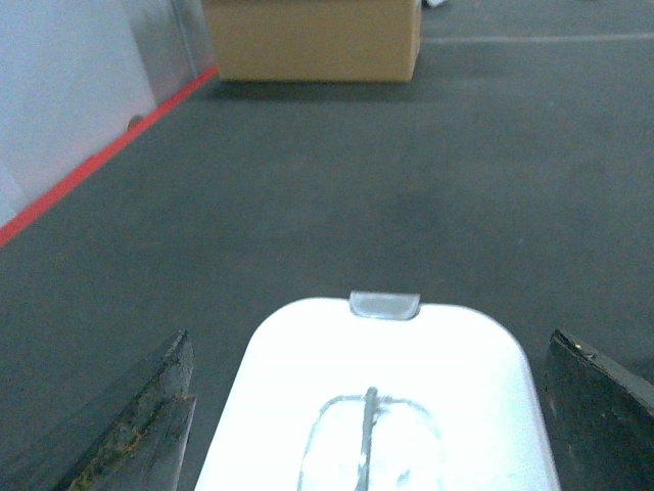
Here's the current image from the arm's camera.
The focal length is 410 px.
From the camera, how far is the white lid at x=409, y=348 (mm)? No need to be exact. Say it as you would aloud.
three hundred sixty-one millimetres
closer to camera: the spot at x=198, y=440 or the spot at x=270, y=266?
the spot at x=198, y=440
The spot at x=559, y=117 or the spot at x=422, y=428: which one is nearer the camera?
the spot at x=422, y=428
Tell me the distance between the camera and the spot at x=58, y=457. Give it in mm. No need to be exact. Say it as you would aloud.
sixty-one millimetres
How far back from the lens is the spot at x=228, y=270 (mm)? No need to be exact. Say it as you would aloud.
four hundred eighty-three millimetres
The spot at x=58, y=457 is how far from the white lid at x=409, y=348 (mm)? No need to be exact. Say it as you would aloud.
three hundred twenty-two millimetres
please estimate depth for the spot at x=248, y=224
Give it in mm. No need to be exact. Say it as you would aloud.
five hundred fifty-two millimetres
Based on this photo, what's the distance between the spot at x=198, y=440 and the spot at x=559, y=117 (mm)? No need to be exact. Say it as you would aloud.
seven hundred seventy-eight millimetres
